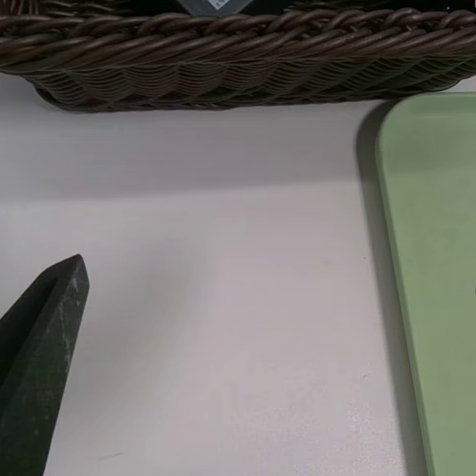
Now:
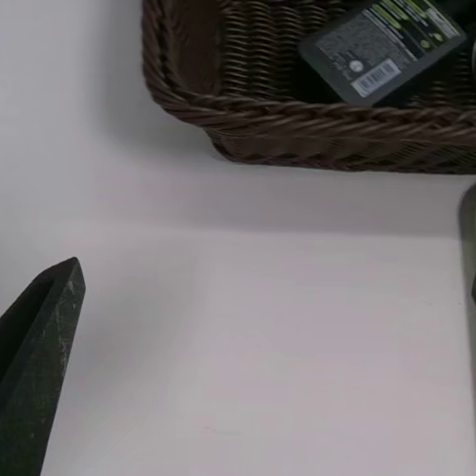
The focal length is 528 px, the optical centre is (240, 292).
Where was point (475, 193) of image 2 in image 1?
[373, 123]
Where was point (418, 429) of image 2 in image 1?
[329, 418]
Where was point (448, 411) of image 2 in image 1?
[363, 390]
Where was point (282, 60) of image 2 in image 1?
out of view
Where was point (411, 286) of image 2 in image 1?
[306, 245]
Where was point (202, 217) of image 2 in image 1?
[37, 188]
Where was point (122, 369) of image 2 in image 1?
out of view
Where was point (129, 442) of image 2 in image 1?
out of view
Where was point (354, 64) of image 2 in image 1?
out of view
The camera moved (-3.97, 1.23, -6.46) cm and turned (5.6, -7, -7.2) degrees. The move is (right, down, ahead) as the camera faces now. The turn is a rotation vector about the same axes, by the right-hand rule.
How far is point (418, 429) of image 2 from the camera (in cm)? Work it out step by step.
Match in image 1: (329, 418)
Lens distortion: small
With the camera's turn undone = (329, 418) rotated by (-5.6, 7, 7.2) degrees = (380, 493)
Parallax in y = 493 - 429 = 64 px
Pixels from centre = 493 - 292 = 201 px
Depth = (focal length * move down - pixels from centre * move ahead) / parallax = (528 * 1.23 - 201 * (-6.46)) / 64 = (649.44 - (-1298.46)) / 64 = 1947.9 / 64 = 30.4 cm
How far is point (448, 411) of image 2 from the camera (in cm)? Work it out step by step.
Match in image 1: (363, 390)
Lens distortion: small
With the camera's turn undone = (363, 390) rotated by (-5.6, 7, 7.2) degrees = (420, 469)
Parallax in y = 469 - 411 = 58 px
Pixels from centre = 469 - 292 = 177 px
Depth = (focal length * move down - pixels from centre * move ahead) / parallax = (528 * 1.23 - 177 * (-6.46)) / 58 = (649.44 - (-1143.42)) / 58 = 1792.86 / 58 = 30.9 cm
